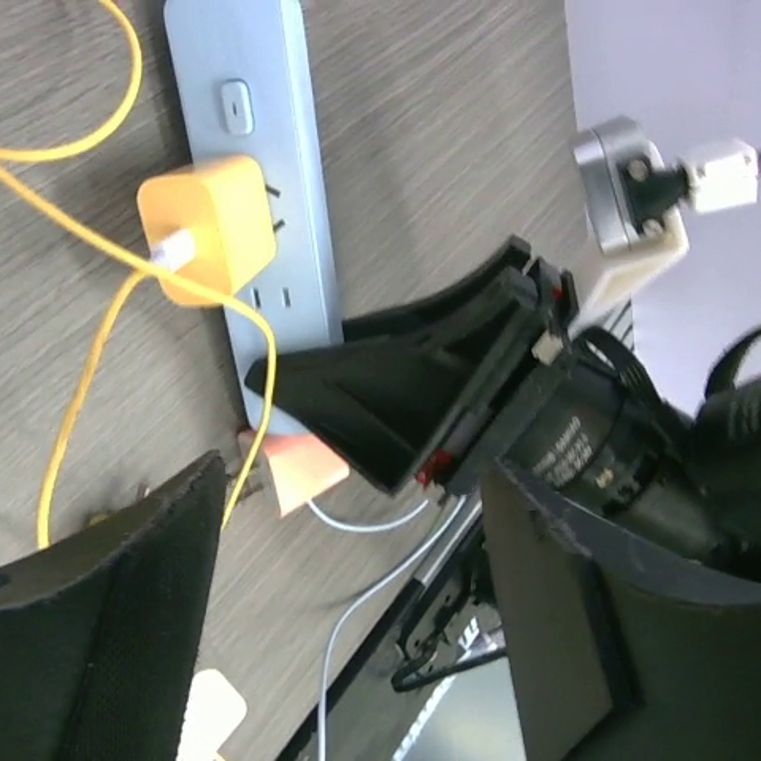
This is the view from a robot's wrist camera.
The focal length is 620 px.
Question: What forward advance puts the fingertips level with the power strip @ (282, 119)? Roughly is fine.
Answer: 13 centimetres

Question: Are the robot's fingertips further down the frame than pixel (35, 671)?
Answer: nope

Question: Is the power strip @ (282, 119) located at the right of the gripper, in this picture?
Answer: nope

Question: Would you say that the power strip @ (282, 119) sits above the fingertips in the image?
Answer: yep

